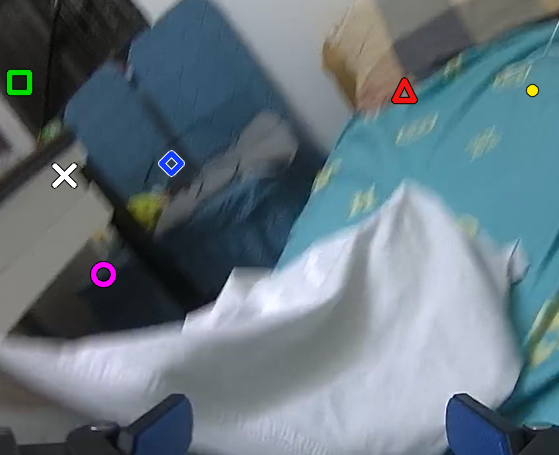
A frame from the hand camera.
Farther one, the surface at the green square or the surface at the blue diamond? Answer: The surface at the green square.
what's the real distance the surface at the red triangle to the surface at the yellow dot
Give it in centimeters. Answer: Approximately 34 cm.
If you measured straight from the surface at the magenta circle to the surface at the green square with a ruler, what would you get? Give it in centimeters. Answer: Approximately 103 cm.
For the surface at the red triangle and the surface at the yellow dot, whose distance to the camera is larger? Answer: The surface at the red triangle.
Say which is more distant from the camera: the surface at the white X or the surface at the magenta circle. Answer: The surface at the magenta circle.
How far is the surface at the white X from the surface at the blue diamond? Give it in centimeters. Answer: Approximately 65 cm.
